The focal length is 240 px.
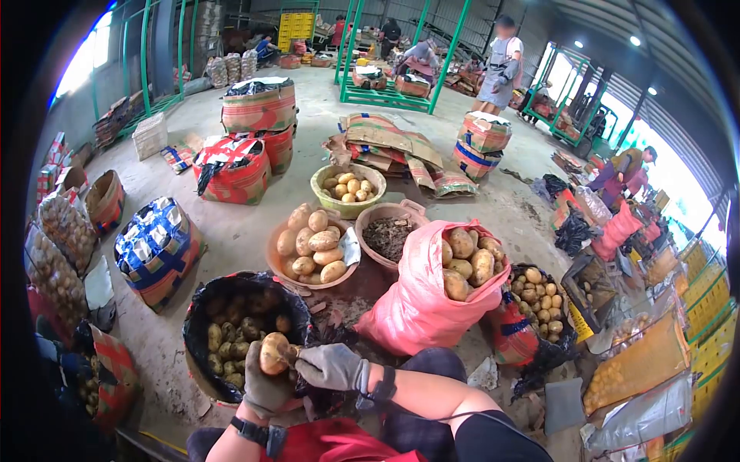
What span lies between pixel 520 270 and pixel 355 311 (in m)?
0.799

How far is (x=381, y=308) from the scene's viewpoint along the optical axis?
2.809 ft

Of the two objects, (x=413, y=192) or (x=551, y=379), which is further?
(x=413, y=192)

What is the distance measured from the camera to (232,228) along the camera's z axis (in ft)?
3.605

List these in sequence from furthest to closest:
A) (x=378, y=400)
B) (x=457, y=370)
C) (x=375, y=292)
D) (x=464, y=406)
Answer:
(x=375, y=292) > (x=457, y=370) > (x=378, y=400) > (x=464, y=406)

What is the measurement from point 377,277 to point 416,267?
521 millimetres

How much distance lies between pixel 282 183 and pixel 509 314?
141.8cm

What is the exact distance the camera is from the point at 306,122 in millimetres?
1963

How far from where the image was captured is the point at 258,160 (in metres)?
1.048

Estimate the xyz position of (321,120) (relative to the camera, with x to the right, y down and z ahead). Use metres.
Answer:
(-0.628, -1.205, 2.026)

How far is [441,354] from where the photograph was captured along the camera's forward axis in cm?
45.2

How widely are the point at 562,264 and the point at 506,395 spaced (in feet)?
3.830

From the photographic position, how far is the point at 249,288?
799 millimetres

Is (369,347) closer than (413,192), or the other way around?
(369,347)

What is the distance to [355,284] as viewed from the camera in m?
1.005

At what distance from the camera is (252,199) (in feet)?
3.717

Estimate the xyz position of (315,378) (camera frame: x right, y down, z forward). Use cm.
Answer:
(-11.8, 22.7, 34.0)

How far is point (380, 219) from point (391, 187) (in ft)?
1.602

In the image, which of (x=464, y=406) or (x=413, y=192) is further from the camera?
(x=413, y=192)

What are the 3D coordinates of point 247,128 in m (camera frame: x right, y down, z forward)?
(-0.836, -0.695, 1.131)

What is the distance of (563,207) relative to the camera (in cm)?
163.9

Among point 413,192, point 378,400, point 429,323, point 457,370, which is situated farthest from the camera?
point 413,192

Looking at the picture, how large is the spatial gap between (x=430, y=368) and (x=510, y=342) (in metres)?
0.609
